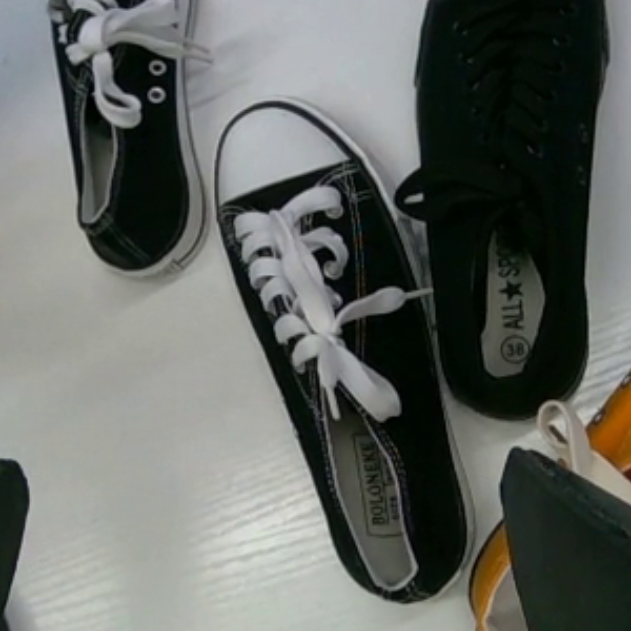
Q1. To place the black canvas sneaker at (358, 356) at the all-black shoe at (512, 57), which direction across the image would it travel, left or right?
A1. right

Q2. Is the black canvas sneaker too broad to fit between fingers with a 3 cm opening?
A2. yes

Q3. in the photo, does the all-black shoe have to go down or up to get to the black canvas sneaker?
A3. down

